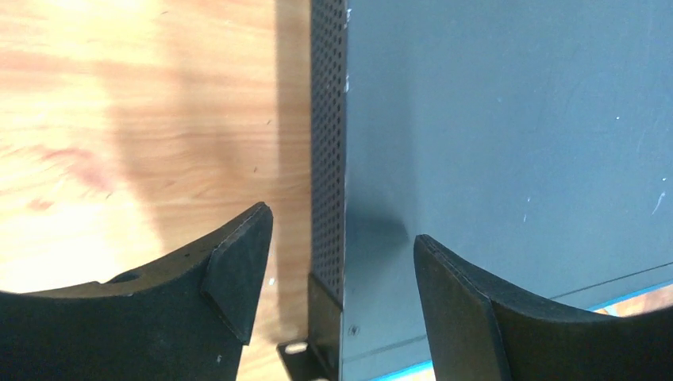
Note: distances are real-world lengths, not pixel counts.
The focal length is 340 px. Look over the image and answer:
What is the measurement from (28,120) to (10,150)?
0.013 m

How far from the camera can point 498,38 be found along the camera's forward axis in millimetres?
157

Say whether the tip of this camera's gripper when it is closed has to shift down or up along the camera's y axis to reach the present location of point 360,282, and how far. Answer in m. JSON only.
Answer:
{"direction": "down", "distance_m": 0.021}

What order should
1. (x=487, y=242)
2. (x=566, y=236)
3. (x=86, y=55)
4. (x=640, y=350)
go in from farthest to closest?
1. (x=566, y=236)
2. (x=487, y=242)
3. (x=86, y=55)
4. (x=640, y=350)

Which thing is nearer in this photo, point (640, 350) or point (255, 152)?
point (640, 350)

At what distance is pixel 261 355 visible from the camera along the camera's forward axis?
185mm

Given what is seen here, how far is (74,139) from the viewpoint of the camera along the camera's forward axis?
134 millimetres

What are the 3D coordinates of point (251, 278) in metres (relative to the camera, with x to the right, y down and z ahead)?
(-0.032, 0.029, 0.119)

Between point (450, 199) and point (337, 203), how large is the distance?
56 millimetres

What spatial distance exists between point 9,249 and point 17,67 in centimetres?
6.9

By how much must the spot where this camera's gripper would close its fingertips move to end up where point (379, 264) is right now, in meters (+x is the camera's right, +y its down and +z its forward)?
(0.017, 0.013, 0.004)

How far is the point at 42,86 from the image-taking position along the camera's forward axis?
0.127 metres

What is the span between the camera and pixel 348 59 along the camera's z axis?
130mm

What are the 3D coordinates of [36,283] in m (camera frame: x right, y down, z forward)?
(-0.124, 0.036, 0.137)

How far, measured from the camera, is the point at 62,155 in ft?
0.437

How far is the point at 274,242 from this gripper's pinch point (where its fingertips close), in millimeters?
44

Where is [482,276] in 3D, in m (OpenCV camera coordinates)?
(0.039, 0.023, 0.095)

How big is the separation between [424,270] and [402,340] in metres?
0.057

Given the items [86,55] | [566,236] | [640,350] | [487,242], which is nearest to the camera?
[640,350]

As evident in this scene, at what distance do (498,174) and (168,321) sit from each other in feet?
0.523

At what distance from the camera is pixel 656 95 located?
22.0cm

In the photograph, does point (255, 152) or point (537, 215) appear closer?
point (255, 152)

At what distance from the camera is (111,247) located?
14.6cm

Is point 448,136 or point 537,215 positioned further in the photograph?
point 537,215

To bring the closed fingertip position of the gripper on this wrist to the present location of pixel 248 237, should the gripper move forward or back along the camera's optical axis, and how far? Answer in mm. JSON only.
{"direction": "back", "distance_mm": 27}

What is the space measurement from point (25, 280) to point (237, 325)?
0.100m

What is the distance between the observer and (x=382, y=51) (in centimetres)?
13.5
